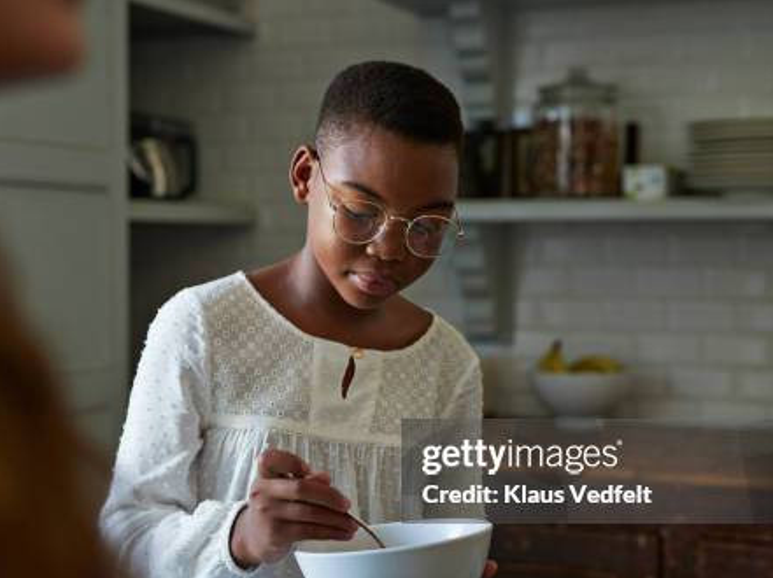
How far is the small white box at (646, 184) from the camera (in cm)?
352.7
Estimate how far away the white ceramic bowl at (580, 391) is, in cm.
365.0
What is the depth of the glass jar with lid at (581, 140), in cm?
355.5
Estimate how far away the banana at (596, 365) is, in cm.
371.3
